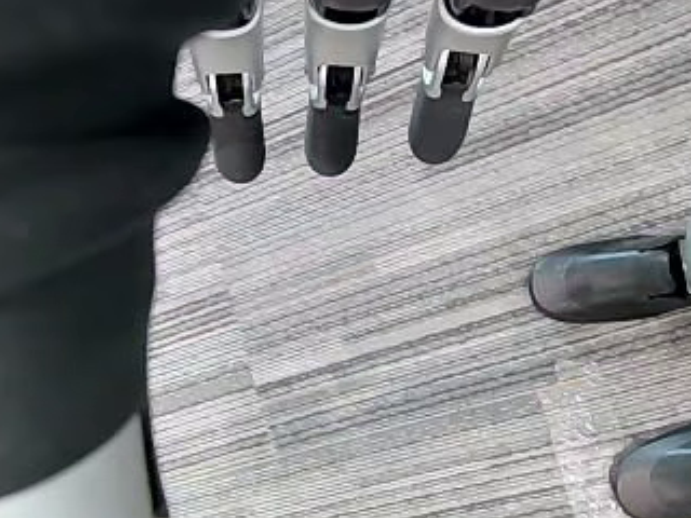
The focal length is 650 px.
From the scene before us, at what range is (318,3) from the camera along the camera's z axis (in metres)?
0.13

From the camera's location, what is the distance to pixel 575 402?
587 mm

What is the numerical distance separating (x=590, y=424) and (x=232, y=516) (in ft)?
1.14

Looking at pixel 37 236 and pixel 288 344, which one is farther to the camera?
pixel 288 344

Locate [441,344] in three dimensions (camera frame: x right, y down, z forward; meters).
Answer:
(0.086, 0.077, 0.613)

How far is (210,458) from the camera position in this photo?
665mm

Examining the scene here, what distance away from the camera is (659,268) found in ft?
1.78

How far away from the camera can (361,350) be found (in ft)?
2.06

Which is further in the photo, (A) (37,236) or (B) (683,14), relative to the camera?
(B) (683,14)

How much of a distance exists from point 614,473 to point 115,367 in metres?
0.59

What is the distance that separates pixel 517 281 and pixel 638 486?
0.612 ft

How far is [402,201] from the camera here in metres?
0.62

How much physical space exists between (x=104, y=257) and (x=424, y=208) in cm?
56.4

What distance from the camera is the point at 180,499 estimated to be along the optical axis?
0.67 m

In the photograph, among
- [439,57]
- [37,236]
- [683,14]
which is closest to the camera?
[37,236]

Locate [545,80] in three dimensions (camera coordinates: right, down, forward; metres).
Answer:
(0.175, -0.159, 0.584)

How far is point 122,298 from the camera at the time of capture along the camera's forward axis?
0.209ft

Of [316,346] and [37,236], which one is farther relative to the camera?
[316,346]

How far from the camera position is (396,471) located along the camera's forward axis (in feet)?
2.05

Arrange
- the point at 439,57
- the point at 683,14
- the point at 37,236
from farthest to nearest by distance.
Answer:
the point at 683,14
the point at 439,57
the point at 37,236

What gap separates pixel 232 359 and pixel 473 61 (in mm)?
555

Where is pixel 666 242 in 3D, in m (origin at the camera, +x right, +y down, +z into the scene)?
(0.255, -0.015, 0.548)

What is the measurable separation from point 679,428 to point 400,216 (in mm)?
286
